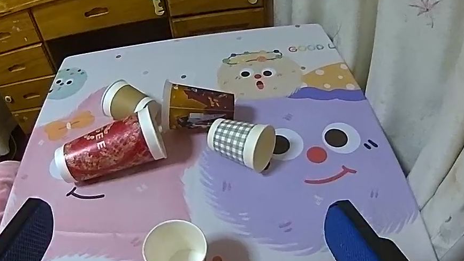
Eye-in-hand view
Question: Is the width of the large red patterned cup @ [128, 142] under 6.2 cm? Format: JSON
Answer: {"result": false}

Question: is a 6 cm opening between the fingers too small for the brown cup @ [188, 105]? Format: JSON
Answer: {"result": true}

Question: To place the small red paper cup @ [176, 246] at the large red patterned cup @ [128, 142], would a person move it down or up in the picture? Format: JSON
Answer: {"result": "up"}

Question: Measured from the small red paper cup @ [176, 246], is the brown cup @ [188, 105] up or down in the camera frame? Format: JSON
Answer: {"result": "up"}

